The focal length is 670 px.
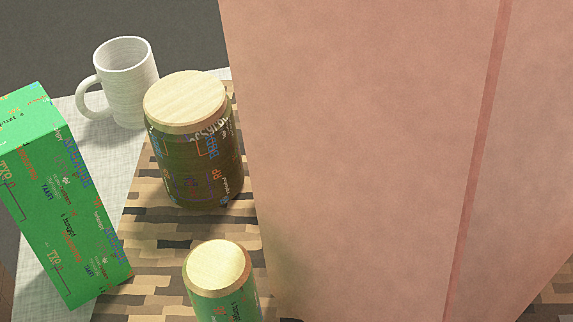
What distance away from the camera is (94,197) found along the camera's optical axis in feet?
1.876

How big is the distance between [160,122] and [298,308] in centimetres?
21.4

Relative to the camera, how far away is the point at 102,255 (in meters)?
0.620

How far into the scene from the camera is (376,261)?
442 millimetres

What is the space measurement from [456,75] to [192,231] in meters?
0.456

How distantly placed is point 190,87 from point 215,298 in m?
0.242

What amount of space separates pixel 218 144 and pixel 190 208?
0.309 feet

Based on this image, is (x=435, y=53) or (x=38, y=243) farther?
(x=38, y=243)

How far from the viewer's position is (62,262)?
1.957ft

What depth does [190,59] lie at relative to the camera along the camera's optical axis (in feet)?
6.193

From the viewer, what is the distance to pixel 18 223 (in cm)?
54.1

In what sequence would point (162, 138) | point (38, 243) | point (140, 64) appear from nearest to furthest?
point (38, 243), point (162, 138), point (140, 64)

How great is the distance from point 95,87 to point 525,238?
1.559 metres

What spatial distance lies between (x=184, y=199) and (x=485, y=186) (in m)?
0.416

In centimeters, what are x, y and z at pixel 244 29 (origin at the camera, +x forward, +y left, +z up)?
(39.5, 2.5, 7.8)

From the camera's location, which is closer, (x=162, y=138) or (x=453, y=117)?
(x=453, y=117)

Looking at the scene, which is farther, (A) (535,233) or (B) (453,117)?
(A) (535,233)

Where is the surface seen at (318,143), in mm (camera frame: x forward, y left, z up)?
(408, -20, 11)

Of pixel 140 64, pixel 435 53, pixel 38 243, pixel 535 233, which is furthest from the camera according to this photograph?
pixel 140 64

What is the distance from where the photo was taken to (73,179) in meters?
0.547

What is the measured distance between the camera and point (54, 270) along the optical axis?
0.596 metres

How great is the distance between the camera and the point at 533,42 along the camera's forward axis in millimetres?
286

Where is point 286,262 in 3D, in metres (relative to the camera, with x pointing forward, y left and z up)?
(0.562, 0.000, -0.085)
